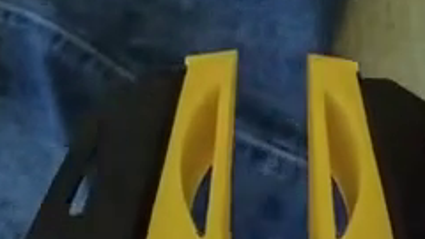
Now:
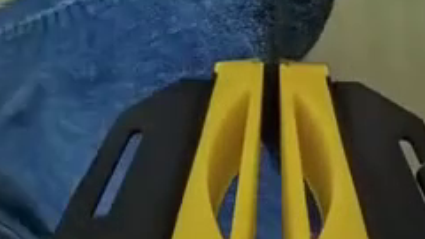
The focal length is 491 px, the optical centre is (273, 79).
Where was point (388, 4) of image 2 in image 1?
out of view
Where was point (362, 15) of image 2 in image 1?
out of view
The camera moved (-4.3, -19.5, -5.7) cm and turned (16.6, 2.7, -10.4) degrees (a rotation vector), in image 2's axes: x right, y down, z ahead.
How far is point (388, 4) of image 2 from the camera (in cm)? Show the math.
Same point in image 1: out of view, so can't triangulate
Estimated depth ≈ 63.0 cm
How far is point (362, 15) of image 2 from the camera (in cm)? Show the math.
Same point in image 1: out of view, so can't triangulate
Estimated depth ≈ 62.3 cm
